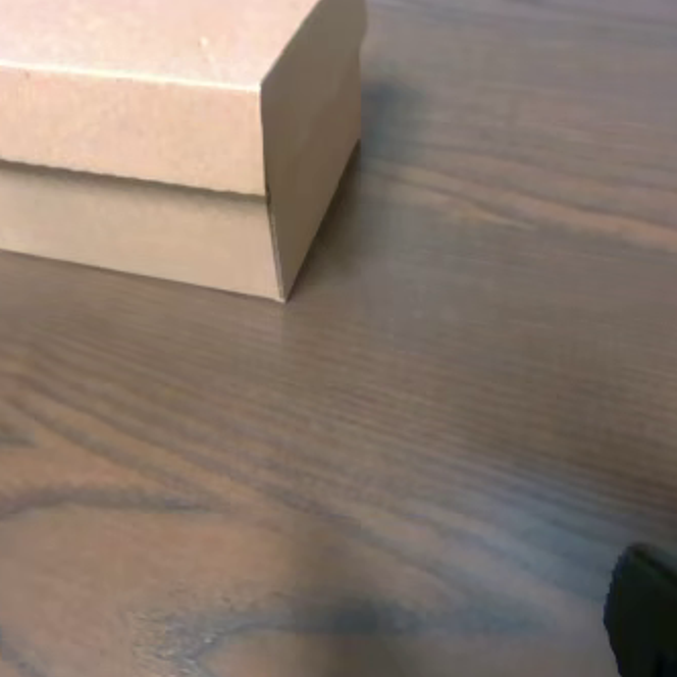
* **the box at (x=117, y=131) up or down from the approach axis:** up
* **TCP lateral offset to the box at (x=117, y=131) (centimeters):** left by 6
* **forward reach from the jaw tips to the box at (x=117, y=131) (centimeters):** 18
